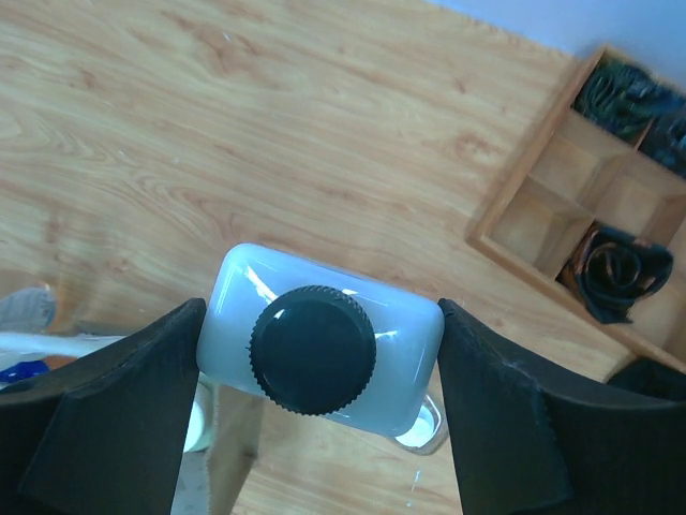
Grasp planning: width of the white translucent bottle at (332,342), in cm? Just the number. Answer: 4.3
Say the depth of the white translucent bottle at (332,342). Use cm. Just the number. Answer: 11.0
